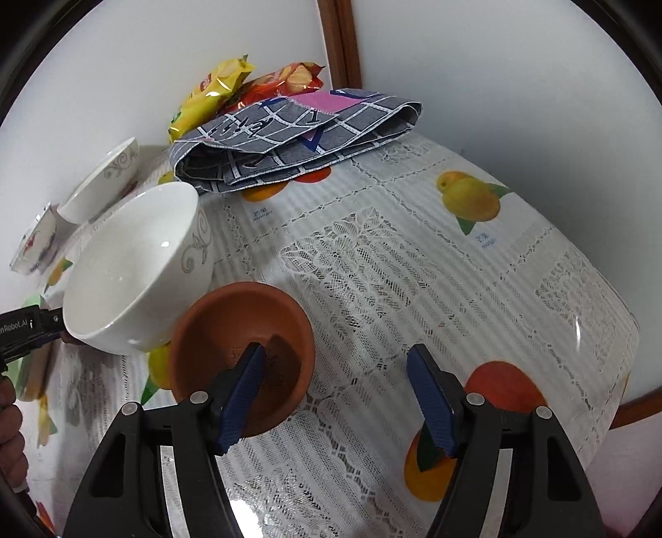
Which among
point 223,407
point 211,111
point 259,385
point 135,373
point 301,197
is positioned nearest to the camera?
point 223,407

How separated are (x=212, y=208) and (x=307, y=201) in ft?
0.302

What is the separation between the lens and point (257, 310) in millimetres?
120

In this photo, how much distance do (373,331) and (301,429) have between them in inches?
2.42

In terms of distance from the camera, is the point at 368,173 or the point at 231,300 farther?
the point at 368,173

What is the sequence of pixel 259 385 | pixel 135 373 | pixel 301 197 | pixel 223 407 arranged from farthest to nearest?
pixel 301 197 → pixel 135 373 → pixel 259 385 → pixel 223 407

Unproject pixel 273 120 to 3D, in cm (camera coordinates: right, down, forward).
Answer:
(-7.5, -19.0, 25.1)

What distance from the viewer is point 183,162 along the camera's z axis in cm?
16.0

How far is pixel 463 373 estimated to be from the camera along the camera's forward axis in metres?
0.110

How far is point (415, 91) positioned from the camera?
1.133 feet

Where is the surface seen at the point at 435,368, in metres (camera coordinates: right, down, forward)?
(0.039, 0.034, 0.091)

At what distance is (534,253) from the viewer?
0.143 meters

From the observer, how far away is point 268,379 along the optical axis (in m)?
0.114

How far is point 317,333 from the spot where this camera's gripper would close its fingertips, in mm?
15

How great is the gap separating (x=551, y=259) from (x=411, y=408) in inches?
5.80

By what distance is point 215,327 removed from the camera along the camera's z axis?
11.8cm

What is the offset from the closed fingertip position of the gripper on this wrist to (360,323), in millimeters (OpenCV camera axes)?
(12, -15, 4)

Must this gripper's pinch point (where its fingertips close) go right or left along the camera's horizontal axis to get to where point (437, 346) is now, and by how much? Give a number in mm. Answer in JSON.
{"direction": "right", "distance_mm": 50}

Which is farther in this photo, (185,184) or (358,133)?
(358,133)

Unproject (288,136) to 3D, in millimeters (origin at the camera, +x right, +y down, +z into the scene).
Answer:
(-47, -141, 216)

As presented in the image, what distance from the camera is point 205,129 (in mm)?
255

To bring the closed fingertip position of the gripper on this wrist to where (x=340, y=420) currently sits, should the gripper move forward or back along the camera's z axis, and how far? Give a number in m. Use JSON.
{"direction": "back", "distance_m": 0.023}

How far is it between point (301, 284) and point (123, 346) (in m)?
0.110

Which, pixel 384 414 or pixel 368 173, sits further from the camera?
pixel 368 173

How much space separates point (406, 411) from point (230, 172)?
0.221 meters

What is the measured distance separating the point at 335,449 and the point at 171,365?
85 mm

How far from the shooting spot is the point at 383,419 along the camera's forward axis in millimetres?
104
